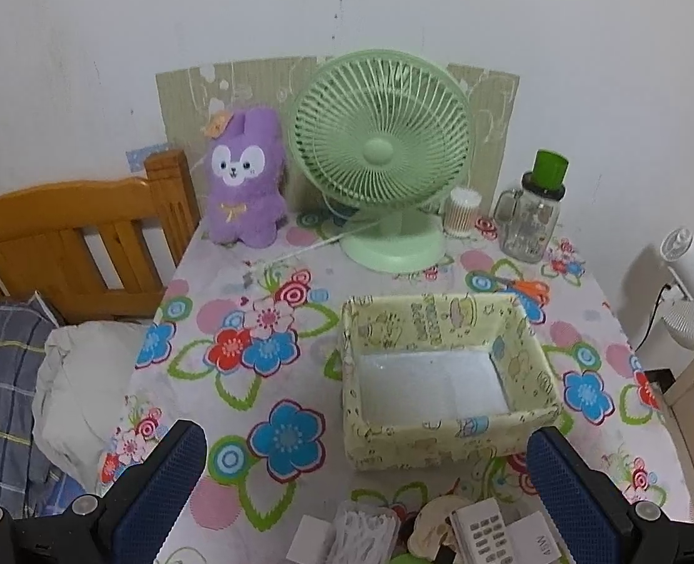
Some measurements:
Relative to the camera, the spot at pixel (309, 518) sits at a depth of 0.29 metres.
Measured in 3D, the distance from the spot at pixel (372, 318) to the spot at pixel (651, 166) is 0.71 metres.
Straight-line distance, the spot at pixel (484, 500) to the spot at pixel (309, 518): 0.16 metres.
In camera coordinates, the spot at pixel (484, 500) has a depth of 0.29 metres.
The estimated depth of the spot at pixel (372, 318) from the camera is 0.41 metres.
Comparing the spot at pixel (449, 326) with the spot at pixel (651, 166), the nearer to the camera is the spot at pixel (449, 326).
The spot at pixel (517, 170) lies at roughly 0.65 metres from the camera.
